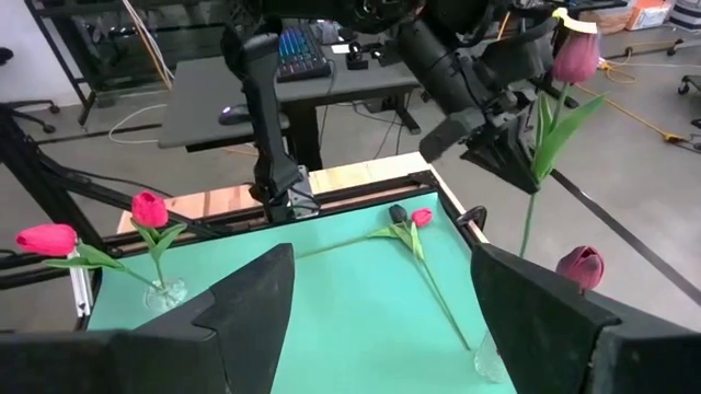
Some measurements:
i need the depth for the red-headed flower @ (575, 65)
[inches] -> 12in or so.
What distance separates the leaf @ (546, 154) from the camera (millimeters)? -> Looks like 336mm.
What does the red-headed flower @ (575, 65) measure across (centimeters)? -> 4cm
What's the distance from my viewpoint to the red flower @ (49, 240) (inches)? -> The depth is 14in.
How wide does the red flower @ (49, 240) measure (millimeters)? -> Around 32mm across.
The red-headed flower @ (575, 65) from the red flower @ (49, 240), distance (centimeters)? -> It comes to 53cm.
